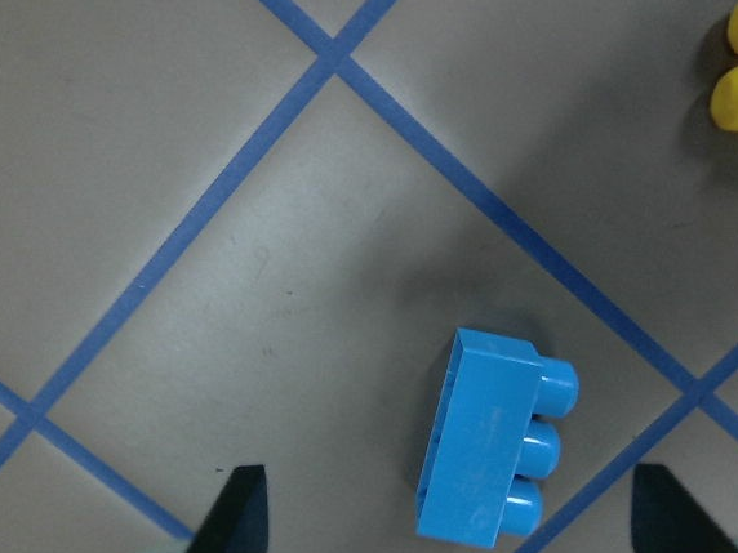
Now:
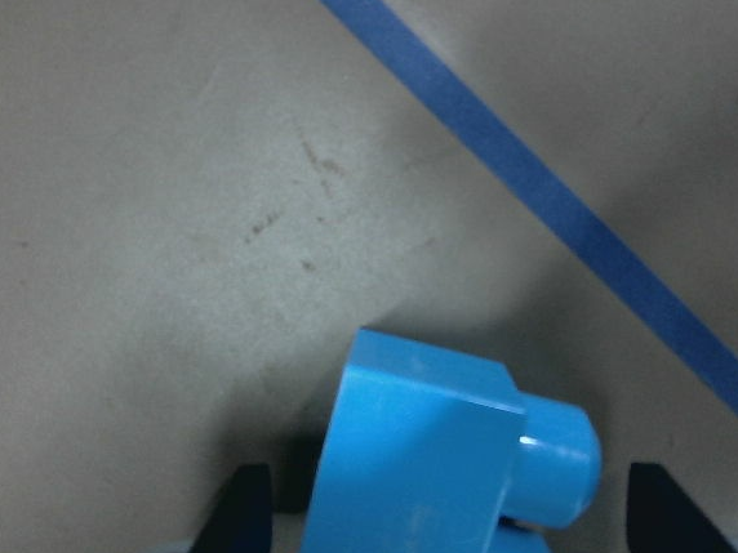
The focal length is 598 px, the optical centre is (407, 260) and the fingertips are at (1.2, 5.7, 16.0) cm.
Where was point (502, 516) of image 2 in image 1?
[533, 414]
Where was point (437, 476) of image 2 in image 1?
[504, 396]
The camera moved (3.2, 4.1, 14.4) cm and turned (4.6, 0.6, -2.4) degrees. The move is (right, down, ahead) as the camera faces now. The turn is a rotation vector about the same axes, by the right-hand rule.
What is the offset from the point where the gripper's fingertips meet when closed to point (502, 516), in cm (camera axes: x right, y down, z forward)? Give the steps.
Match in image 1: (533, 414)
Lens distortion: small
With the camera's turn undone = (533, 414) rotated by (-4.6, -0.6, 2.4) degrees = (522, 471)
Parallax in y = 471 - 516 = -45 px
Pixels from centre = 471 - 260 = 211 px
Depth = (focal length × move down - pixels from centre × move ahead) / parallax = (598 × 4.1 - 211 × 14.4) / (-45) = (2451.8 - 3038.4) / (-45) = -586.6 / (-45) = 13.0 cm
Right of the camera = (x - centre x) × depth / focal length = (502 - 407) × 13.0 / 598 = 2.1 cm
Down from the camera = (y - centre y) × depth / focal length = (516 - 260) × 13.0 / 598 = 5.6 cm
From the fingertips = (right, down, depth) - fingertips = (2.1, 5.6, 13.0) - (1.2, 5.7, 16.0) = (0.9, -0.1, -3.0) cm
If I closed now, would that point be between the fingertips? maybe
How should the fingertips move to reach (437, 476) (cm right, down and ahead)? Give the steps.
Match in image 1: (504, 396)
Lens distortion: small
With the camera's turn undone = (504, 396) rotated by (-4.6, -0.6, 2.4) degrees = (493, 451)
Parallax in x = 493 - 437 = 56 px
Pixels from centre = 493 - 407 = 86 px
Depth = (focal length × move right - pixels from centre × move ahead) / parallax = (598 × 3.2 - 86 × 14.4) / 56 = (1913.6 - 1238.4) / 56 = 675.2 / 56 = 12.1 cm
Right of the camera = (x - centre x) × depth / focal length = (437 - 407) × 12.1 / 598 = 0.6 cm
Down from the camera = (y - centre y) × depth / focal length = (476 - 260) × 12.1 / 598 = 4.4 cm
From the fingertips = (right, down, depth) - fingertips = (0.6, 4.4, 12.1) - (1.2, 5.7, 16.0) = (-0.6, -1.3, -3.9) cm
If I closed now, would that point be between the fingertips? no
